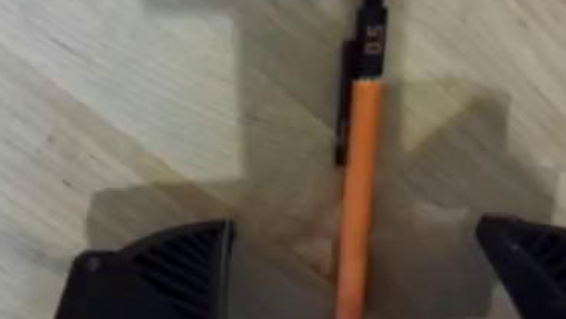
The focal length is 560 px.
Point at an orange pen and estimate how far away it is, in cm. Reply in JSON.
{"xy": [360, 96], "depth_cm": 18.6}
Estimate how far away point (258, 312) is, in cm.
21.9
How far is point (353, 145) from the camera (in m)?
0.193
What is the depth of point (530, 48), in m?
0.199
